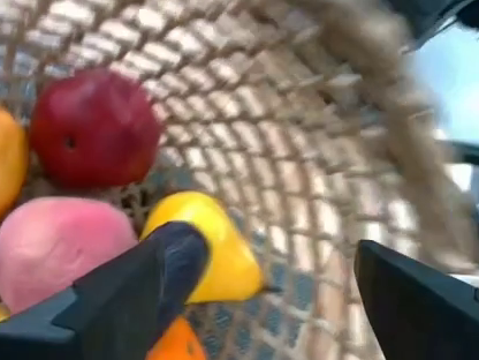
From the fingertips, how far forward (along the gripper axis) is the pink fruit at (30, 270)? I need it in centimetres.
4.9
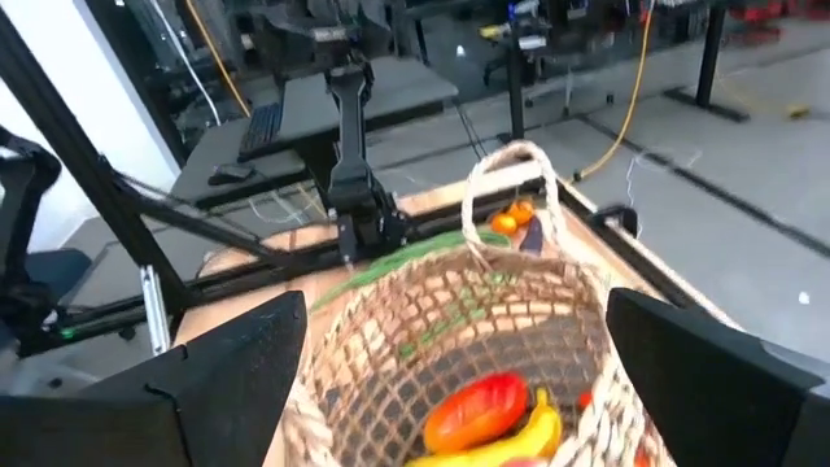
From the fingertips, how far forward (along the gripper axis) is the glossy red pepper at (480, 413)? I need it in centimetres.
21.8
